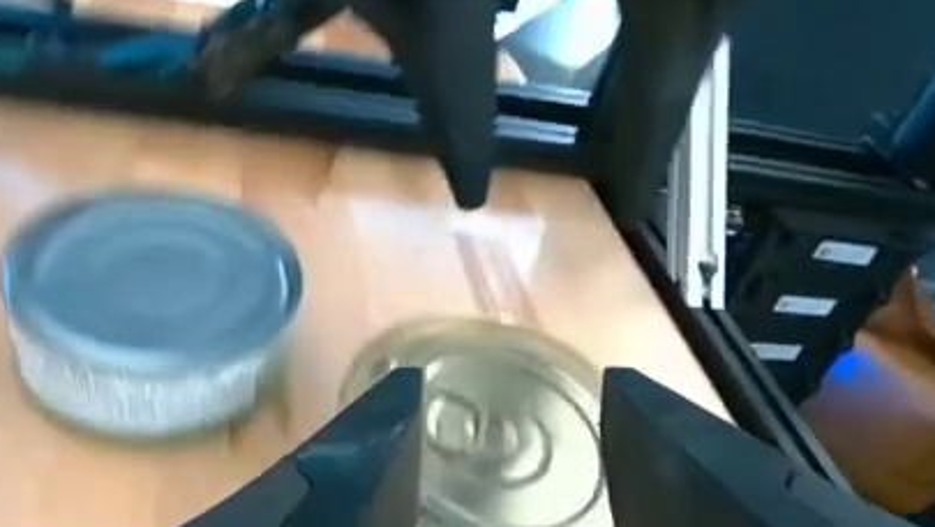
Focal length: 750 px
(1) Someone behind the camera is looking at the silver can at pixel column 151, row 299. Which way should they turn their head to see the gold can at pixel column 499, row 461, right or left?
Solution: right
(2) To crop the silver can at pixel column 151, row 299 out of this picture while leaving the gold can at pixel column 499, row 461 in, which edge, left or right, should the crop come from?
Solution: left
